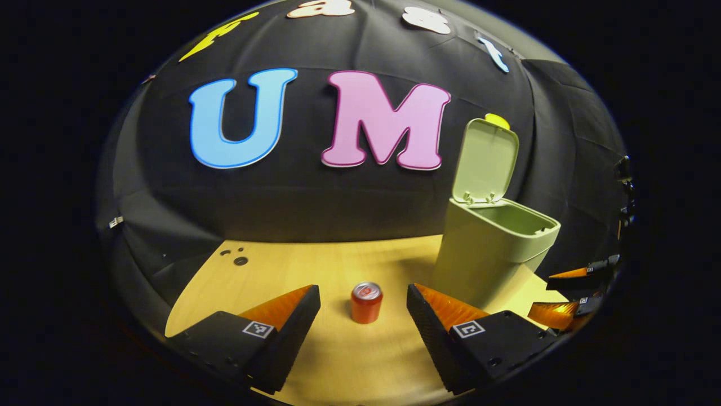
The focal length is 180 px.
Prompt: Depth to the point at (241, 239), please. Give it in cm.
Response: The camera is 56.1cm from the point at (241, 239).

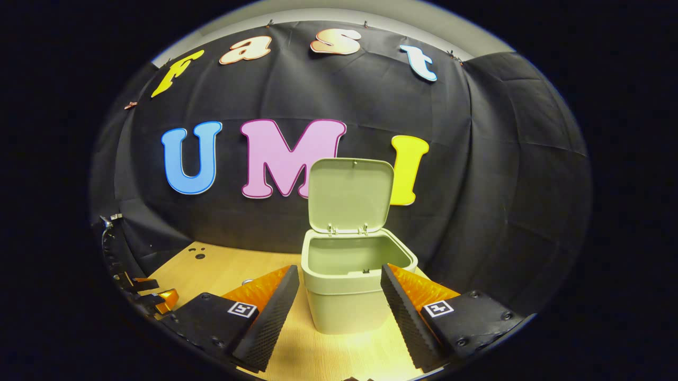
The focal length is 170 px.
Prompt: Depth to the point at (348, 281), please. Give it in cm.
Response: The camera is 21.8cm from the point at (348, 281).

